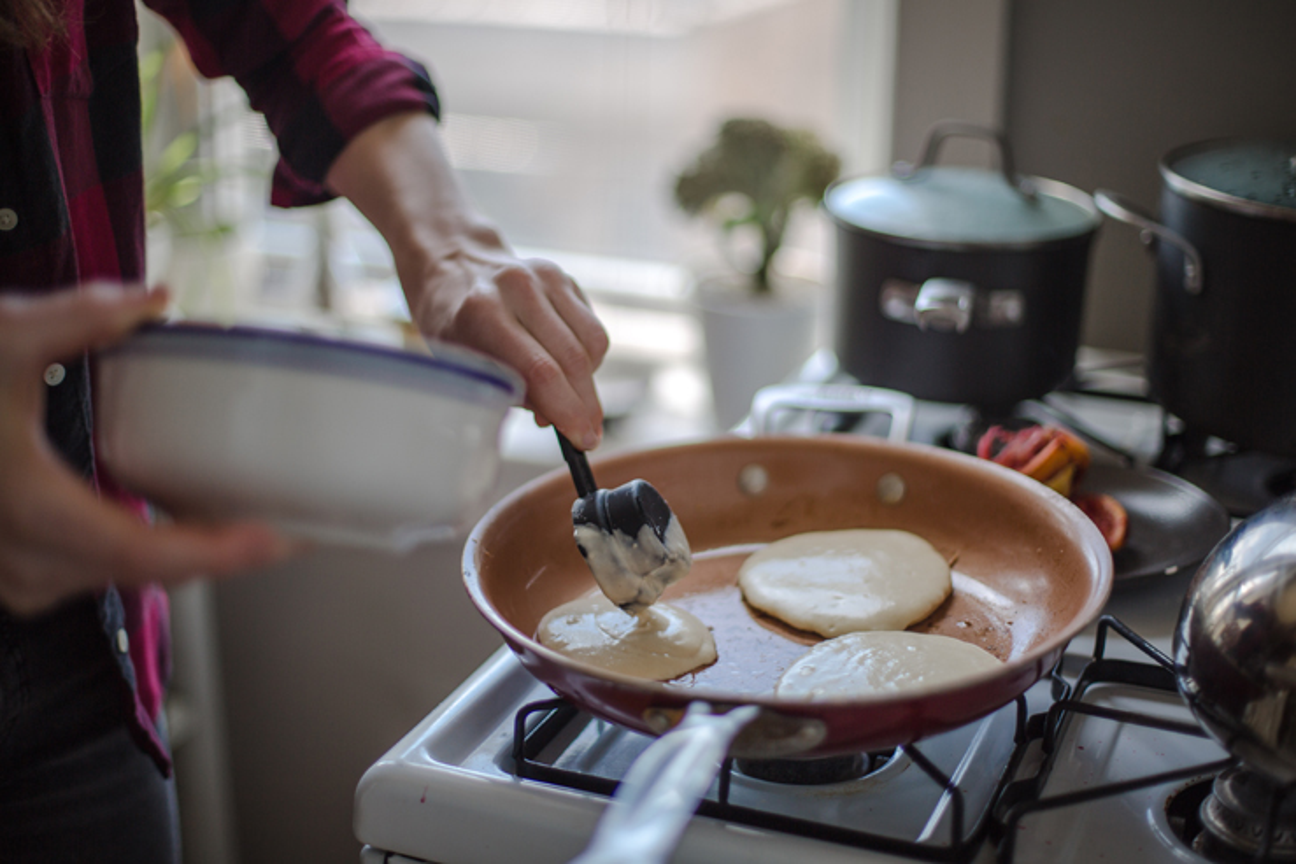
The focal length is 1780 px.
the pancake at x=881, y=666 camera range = 947 mm.
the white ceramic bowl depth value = 729 mm.
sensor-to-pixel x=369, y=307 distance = 1909 mm.
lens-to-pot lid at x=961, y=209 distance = 1225 mm.
